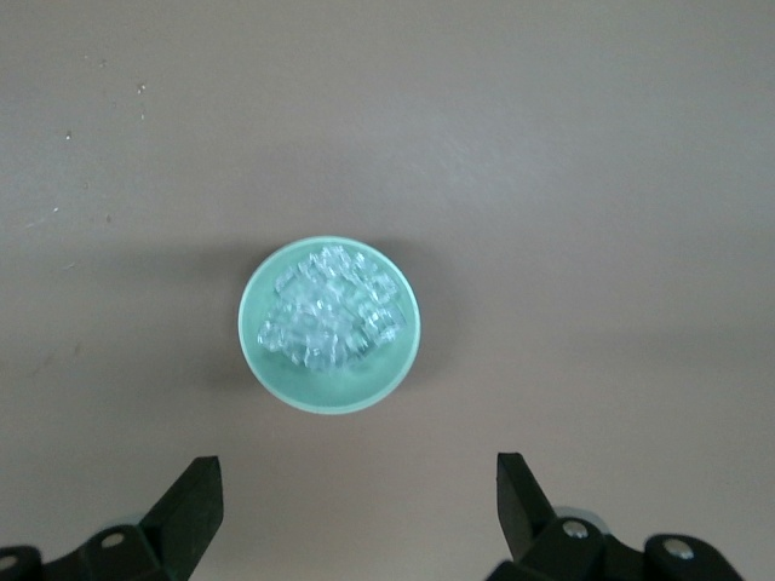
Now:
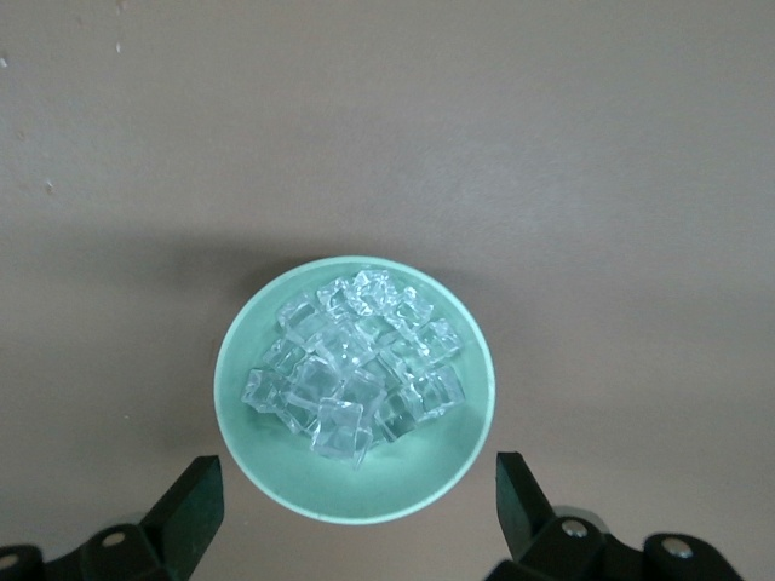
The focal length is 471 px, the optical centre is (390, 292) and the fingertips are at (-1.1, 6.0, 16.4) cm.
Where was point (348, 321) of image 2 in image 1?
[321, 282]
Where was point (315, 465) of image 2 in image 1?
[313, 378]
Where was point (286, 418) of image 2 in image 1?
[289, 352]
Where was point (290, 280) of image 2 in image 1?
[278, 258]
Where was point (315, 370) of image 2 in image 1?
[303, 318]
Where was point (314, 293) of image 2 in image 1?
[296, 266]
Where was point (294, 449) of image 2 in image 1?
[298, 372]
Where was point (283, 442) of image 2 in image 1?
[290, 369]
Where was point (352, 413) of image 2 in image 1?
[330, 342]
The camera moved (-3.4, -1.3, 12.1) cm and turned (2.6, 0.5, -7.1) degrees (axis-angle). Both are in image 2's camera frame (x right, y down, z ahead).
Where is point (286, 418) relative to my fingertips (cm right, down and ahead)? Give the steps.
In image 1: (289, 352)
Lens distortion: small
With the camera's turn undone = (289, 352) rotated by (-2.6, -0.5, 7.1) degrees = (276, 361)
Shift in y = 361 − 418 = -57 px
Pixels from centre = 361 − 292 = 69 px
Depth = (focal length × move down − pixels from centre × move ahead) / shift = (471 × (-1.3) − 69 × 12.1) / (-57) = (-612.3 − 834.9) / (-57) = -1447.2 / (-57) = 25.4 cm
Right of the camera = (x − centre x) × depth / focal length = (286 − 390) × 25.4 / 471 = -5.6 cm
Down from the camera = (y − centre y) × depth / focal length = (418 − 292) × 25.4 / 471 = 6.8 cm
From the fingertips = (right, down, depth) − fingertips = (-5.6, 6.8, 25.4) − (-1.1, 6.0, 16.4) = (-4.5, 0.8, 9.0) cm
If I closed now, would that point be between the fingertips? no
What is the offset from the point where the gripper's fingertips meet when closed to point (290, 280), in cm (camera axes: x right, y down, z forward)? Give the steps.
In image 1: (278, 258)
Lens distortion: small, but the parallax is too slight for a reliable depth
Estimated depth ≈ 21.6 cm
Right of the camera = (x − centre x) × depth / focal length = (290 − 390) × 21.6 / 471 = -4.6 cm
Down from the camera = (y − centre y) × depth / focal length = (280 − 292) × 21.6 / 471 = -0.6 cm
From the fingertips = (right, down, depth) − fingertips = (-4.6, -0.6, 21.6) − (-1.1, 6.0, 16.4) = (-3.5, -6.6, 5.2) cm
If I closed now, would that point be between the fingertips? no
